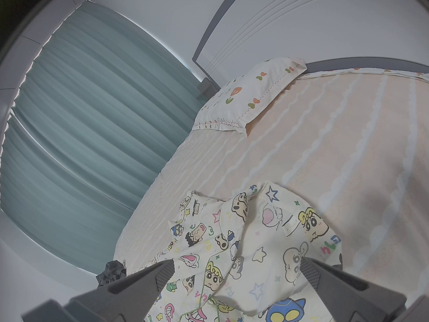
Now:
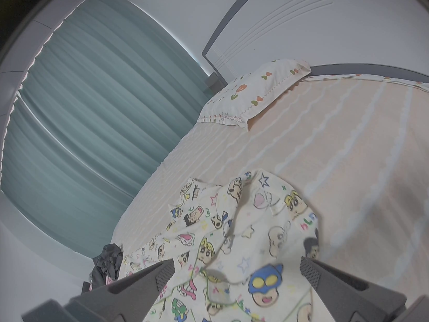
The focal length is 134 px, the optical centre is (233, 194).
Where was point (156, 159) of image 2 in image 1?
[154, 171]
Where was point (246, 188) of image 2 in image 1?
[252, 202]
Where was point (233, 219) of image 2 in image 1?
[241, 240]
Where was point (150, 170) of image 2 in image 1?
[149, 182]
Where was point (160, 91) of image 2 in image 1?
[152, 101]
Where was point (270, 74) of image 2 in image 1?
[265, 74]
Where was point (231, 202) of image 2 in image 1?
[237, 220]
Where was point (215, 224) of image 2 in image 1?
[221, 244]
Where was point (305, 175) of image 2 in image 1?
[318, 186]
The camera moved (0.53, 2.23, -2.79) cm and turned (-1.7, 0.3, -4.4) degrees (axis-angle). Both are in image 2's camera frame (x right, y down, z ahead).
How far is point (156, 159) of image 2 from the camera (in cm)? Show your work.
Same point in image 1: (154, 171)
Lens distortion: too large to triangulate
Estimated depth ≈ 138.3 cm
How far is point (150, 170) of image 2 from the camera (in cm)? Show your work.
Same point in image 1: (149, 182)
Lens distortion: too large to triangulate
Estimated depth ≈ 141.2 cm
